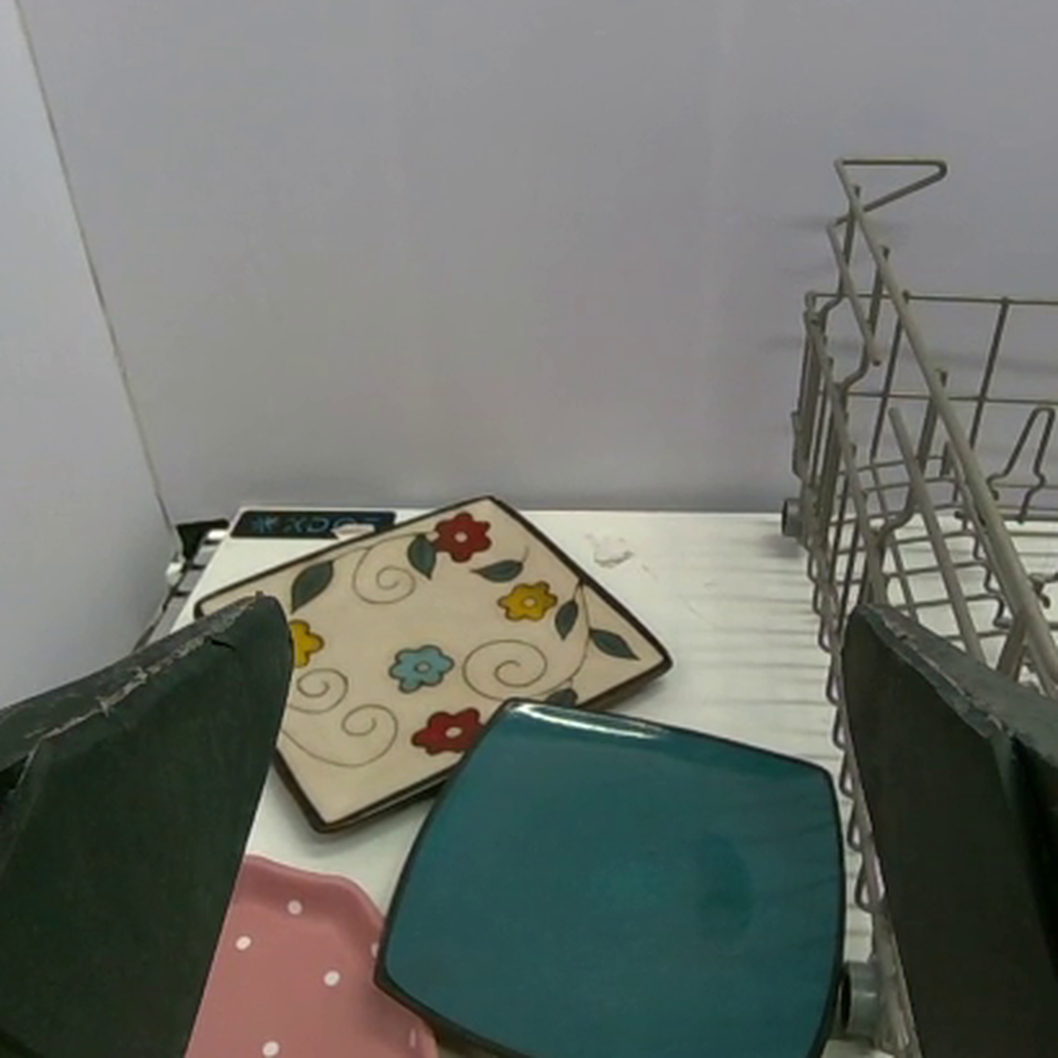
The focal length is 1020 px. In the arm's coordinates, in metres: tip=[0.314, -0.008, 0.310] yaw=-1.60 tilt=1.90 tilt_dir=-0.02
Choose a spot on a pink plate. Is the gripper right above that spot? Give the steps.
Pink plate: at (298, 1041)
Spot straight below the gripper: below the image
Error right in the image ~ -0.112 m
Error up in the image ~ 0.103 m
Image right, in the arm's axes = (cos(yaw), sin(yaw)) = (cos(-1.60), sin(-1.60)) = (-0.029, -1.000)
Image up, in the arm's axes = (-sin(yaw), cos(yaw)) = (1.000, -0.029)
Move = error right * image right + error up * image up = -0.112 * (-0.029, -1.000) + 0.103 * (1.000, -0.029) = (0.106, 0.109) m
New position = tip + move = (0.314, -0.008) + (0.106, 0.109) = (0.420, 0.101) m
Length of the move = sqrt(0.106**2 + 0.109**2) = 0.152 m
Lined up (within 0.02 m)? 0.152 >= 0.02, so no
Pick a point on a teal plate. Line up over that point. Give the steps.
Teal plate: at (620, 912)
Spot straight below the gripper: below the image
Error right in the image ~ 0.013 m
Error up in the image ~ 0.156 m
Image right, in the arm's axes = (cos(yaw), sin(yaw)) = (cos(-1.60), sin(-1.60)) = (-0.029, -1.000)
Image up, in the arm's axes = (-sin(yaw), cos(yaw)) = (1.000, -0.029)
Move = error right * image right + error up * image up = 0.013 * (-0.029, -1.000) + 0.156 * (1.000, -0.029) = (0.156, -0.018) m
New position = tip + move = (0.314, -0.008) + (0.156, -0.018) = (0.470, -0.026) m
Length of the move = sqrt(0.156**2 + (-0.018)**2) = 0.157 m
Lined up to begin with (within 0.02 m)? 0.157 >= 0.02, so no
